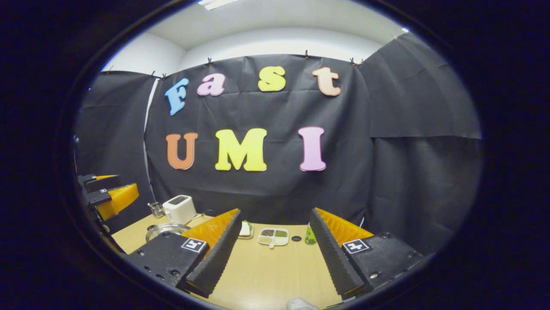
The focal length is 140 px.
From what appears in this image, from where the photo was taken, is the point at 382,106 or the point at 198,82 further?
the point at 198,82

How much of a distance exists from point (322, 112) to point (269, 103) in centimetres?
36.5

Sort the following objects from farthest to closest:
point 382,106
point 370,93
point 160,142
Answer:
point 160,142
point 370,93
point 382,106

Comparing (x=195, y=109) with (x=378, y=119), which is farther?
(x=195, y=109)

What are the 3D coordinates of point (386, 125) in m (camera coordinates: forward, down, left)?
(0.631, -0.230, -0.680)

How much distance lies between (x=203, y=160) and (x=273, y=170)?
1.641ft

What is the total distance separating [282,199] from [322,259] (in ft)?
1.702

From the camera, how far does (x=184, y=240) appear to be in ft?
0.215

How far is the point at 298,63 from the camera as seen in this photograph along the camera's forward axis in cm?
86.2

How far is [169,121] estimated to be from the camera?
2.883ft

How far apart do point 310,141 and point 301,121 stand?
16.6 cm

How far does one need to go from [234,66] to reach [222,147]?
802 millimetres

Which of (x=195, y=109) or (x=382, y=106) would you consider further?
(x=195, y=109)

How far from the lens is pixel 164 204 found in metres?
0.571

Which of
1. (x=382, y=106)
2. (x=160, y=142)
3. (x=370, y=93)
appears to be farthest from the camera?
(x=160, y=142)

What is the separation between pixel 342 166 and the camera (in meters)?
0.845

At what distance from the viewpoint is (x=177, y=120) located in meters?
0.879

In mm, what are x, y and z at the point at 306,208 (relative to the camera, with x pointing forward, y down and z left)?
(879, 391, -208)

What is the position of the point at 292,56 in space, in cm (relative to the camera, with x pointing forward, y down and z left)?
(85.9, -96.8, -13.9)

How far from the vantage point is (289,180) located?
0.872 metres

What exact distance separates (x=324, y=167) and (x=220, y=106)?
2.911ft

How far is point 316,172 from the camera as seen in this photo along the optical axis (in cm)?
86.2

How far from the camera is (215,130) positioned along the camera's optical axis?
890 mm
